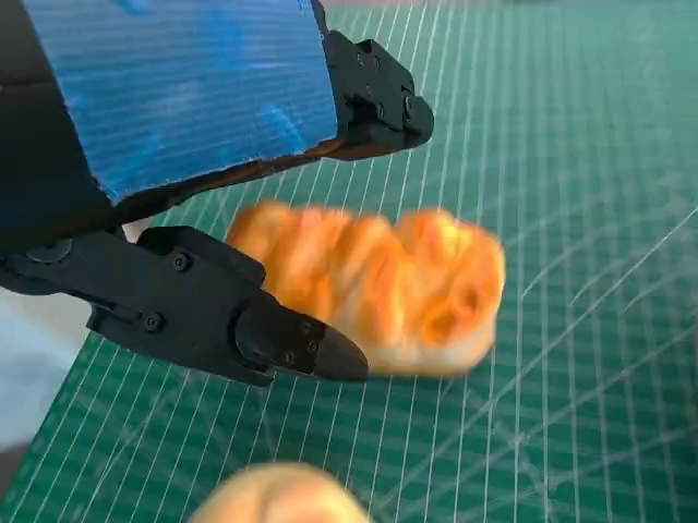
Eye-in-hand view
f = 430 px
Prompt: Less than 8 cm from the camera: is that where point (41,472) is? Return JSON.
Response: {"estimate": false}

